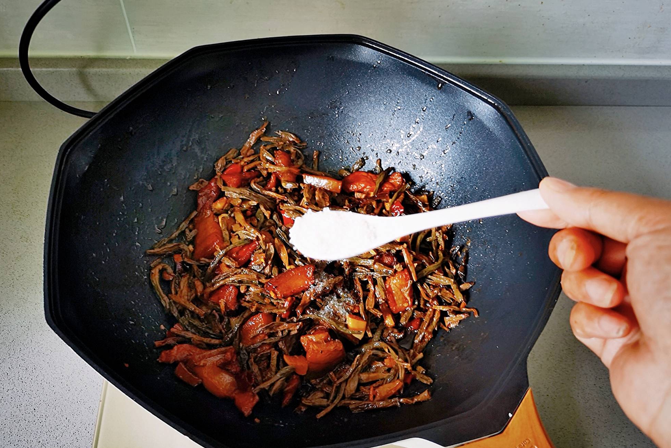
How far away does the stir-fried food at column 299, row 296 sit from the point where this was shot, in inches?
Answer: About 15.2 in from the camera.
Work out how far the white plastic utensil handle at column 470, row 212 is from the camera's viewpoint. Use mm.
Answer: 332 mm or so.
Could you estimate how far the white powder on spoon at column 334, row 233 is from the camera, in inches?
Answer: 14.8 in, roughly.
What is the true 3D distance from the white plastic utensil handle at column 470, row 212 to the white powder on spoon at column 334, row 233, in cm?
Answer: Best guess: 7.8 cm.
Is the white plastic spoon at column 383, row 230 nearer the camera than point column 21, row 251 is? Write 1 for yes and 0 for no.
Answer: 1
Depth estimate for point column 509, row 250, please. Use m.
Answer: Estimated at 0.363 m.
